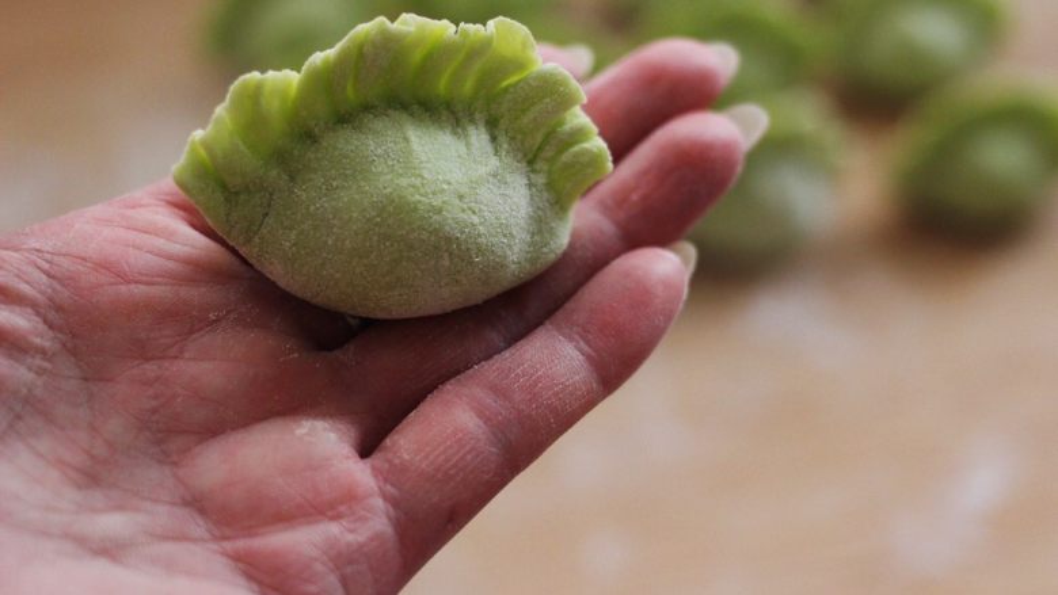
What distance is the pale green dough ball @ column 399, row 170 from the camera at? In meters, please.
0.301 m
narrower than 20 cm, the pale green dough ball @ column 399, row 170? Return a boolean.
true
